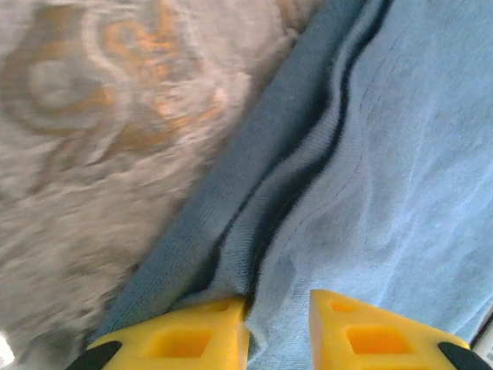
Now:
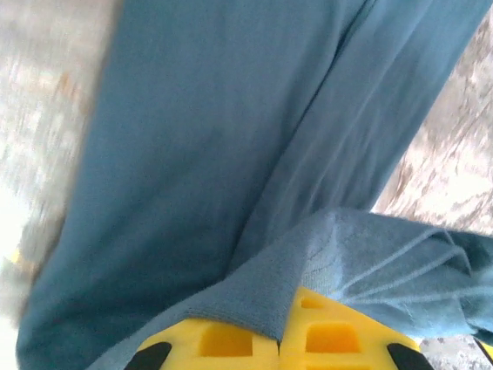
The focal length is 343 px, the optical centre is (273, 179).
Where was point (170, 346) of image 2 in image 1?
on the gripper
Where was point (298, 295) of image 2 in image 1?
on the gripper
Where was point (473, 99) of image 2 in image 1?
out of view
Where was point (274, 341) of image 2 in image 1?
on the gripper
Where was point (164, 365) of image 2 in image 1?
on the gripper
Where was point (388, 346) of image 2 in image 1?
on the gripper
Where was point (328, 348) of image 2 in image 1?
on the gripper
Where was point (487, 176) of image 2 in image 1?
out of view
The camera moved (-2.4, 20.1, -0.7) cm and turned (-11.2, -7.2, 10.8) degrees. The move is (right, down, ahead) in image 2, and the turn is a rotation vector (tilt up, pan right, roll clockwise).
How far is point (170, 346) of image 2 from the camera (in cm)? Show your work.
Match in image 1: it moves with the camera, so can't triangulate
Depth ~ 6.2 cm
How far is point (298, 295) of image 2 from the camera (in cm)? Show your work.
Match in image 1: it moves with the camera, so can't triangulate
Depth ~ 8.4 cm
